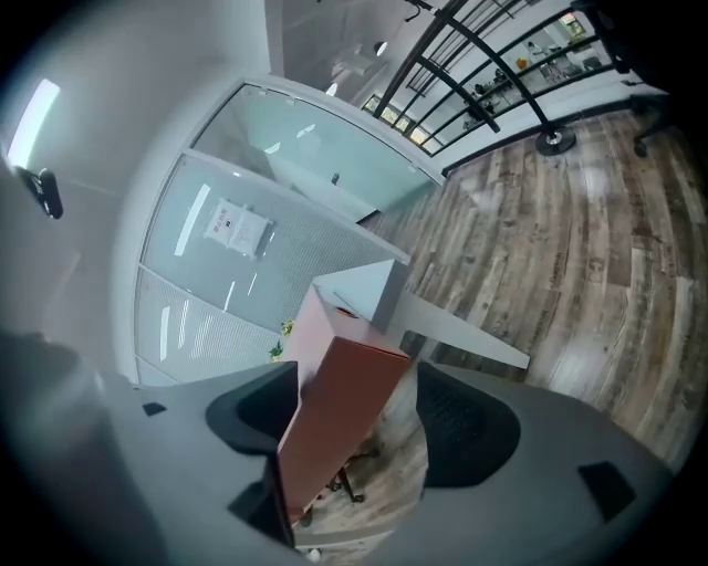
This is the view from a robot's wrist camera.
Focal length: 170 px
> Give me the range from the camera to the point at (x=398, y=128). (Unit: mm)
Roughly 1421mm.
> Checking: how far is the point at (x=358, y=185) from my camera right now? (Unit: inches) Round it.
Roughly 78in.
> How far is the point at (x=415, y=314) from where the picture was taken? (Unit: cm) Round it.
Roughly 23cm.
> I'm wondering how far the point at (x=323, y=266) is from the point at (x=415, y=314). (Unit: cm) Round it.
Roughly 122cm.
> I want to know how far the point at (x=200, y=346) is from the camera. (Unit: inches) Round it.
Roughly 47in.
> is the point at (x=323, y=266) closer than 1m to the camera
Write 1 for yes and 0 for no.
0
